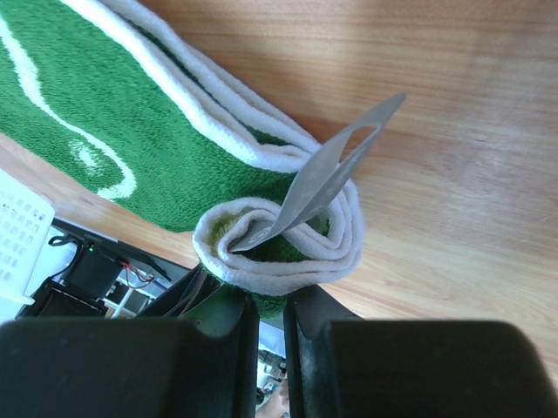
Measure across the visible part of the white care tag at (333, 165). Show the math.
Real size ≈ 5.5 cm
Edges: (264, 241), (398, 94)
Apparent size = √((398 − 264)² + (241 − 94)²) = 199 px
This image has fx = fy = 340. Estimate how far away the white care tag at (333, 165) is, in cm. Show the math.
Distance from the camera = focal length × real size ÷ apparent size = 340 × 5.5 ÷ 199 = 9.4 cm
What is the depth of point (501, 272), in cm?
12.6
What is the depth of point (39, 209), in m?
0.375
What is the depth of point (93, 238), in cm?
46.1
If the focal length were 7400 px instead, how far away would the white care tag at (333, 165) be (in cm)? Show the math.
Distance from the camera = focal length × real size ÷ apparent size = 7400 × 5.5 ÷ 199 = 204.5 cm
